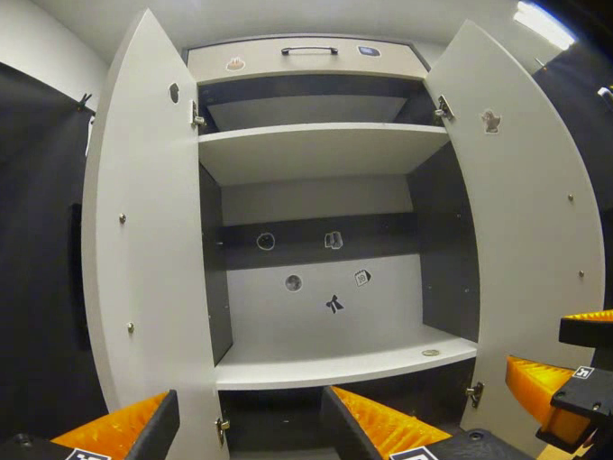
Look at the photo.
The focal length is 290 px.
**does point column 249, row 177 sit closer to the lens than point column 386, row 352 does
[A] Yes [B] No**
B

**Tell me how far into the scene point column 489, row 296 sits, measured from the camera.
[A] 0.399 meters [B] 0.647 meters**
A

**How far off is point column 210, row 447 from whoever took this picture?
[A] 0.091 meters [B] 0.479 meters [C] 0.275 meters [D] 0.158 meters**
C

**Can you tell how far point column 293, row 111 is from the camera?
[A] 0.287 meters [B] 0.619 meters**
B

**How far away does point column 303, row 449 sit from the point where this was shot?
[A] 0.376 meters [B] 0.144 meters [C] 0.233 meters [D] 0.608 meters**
A

